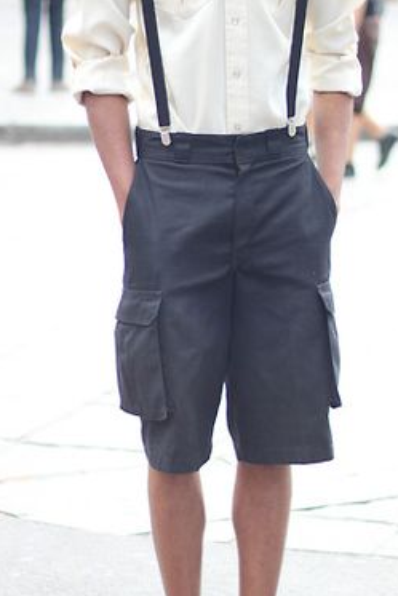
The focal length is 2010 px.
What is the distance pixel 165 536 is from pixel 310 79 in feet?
3.14

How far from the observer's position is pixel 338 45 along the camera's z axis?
13.0ft

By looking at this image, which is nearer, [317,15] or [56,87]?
[317,15]

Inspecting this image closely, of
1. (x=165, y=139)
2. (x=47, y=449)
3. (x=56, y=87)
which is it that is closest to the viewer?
(x=165, y=139)

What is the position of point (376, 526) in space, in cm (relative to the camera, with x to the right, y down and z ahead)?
(47, 60, 530)

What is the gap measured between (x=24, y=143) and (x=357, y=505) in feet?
28.0

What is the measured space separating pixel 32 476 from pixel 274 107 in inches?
88.6

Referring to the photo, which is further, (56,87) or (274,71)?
(56,87)

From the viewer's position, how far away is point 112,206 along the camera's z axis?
10.7 meters

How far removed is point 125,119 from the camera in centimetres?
389

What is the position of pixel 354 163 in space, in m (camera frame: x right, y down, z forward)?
(0.95, -0.82, 12.24)

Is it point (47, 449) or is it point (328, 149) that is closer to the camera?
point (328, 149)

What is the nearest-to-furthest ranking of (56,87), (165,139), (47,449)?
(165,139), (47,449), (56,87)

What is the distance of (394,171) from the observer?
12090mm

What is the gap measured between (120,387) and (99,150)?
0.46 metres

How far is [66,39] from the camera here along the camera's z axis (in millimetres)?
3899

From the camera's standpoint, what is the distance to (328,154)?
3.95 metres

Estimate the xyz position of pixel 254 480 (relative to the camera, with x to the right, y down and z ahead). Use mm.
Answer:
(110, 358, 3965)

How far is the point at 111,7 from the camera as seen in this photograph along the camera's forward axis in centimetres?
378

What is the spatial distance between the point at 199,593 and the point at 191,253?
2.31ft

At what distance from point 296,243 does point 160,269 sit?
10.5 inches

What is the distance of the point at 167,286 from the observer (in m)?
3.78

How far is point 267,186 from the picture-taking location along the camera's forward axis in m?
3.79
